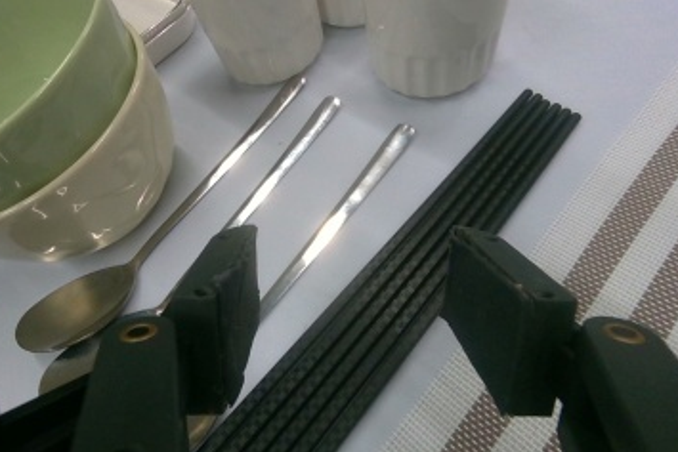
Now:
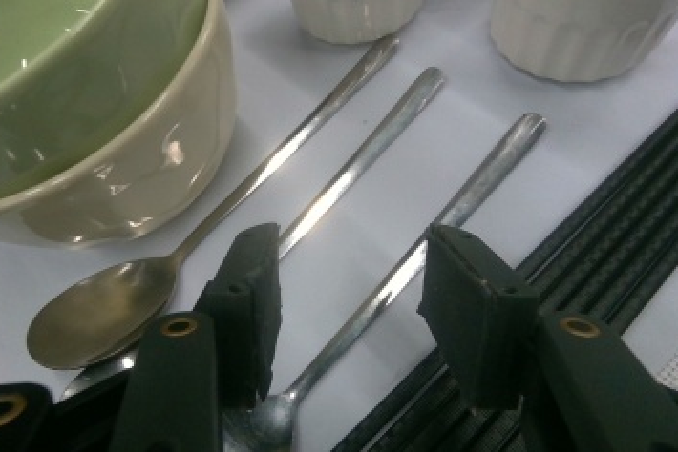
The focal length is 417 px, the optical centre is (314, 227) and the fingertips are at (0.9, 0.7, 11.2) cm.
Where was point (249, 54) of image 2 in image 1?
[187, 99]
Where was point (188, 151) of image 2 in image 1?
[134, 175]
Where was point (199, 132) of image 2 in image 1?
[141, 160]
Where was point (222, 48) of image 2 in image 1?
[152, 96]
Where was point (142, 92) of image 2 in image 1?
[90, 132]
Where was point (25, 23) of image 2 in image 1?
[6, 95]
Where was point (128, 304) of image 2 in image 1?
[96, 301]
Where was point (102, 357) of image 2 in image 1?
[75, 341]
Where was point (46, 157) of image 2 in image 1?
[22, 184]
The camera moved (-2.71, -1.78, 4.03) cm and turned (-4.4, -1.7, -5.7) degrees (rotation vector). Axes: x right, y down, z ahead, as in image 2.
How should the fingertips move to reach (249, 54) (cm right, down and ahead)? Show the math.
Same point in image 1: (187, 99)
Lens distortion: small
Corrected for the turn = (187, 99) rotated by (4.4, 1.7, 5.7) degrees = (212, 53)
Parallax in x = 212 - 249 = -37 px
Pixels from centre = 212 - 314 = -102 px
Depth = (focal length * move right - pixels from centre * move ahead) / parallax = (417 * (-2.71) - (-102) * 4.03) / (-37) = (-1130.07 - (-411.06)) / (-37) = -719.01 / (-37) = 19.4 cm
Right of the camera = (x - centre x) * depth / focal length = (249 - 314) * 19.4 / 417 = -3.0 cm
Down from the camera = (y - centre y) * depth / focal length = (54 - 227) * 19.4 / 417 = -8.0 cm
Offset = (right, down, depth) - fingertips = (-3.0, -8.0, 19.4) - (0.9, 0.7, 11.2) = (-3.9, -8.7, 8.2) cm
Between the fingers? no
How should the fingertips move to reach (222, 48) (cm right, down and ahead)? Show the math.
Same point in image 1: (152, 96)
Lens distortion: small
Corrected for the turn = (152, 96) rotated by (4.4, 1.7, 5.7) degrees = (177, 46)
Parallax in x = 177 - 222 = -45 px
Pixels from centre = 177 - 314 = -137 px
Depth = (focal length * move right - pixels from centre * move ahead) / parallax = (417 * (-2.71) - (-137) * 4.03) / (-45) = (-1130.07 - (-552.11)) / (-45) = -577.96 / (-45) = 12.8 cm
Right of the camera = (x - centre x) * depth / focal length = (222 - 314) * 12.8 / 417 = -2.8 cm
Down from the camera = (y - centre y) * depth / focal length = (48 - 227) * 12.8 / 417 = -5.5 cm
Offset = (right, down, depth) - fingertips = (-2.8, -5.5, 12.8) - (0.9, 0.7, 11.2) = (-3.7, -6.2, 1.6) cm
Between the fingers? no
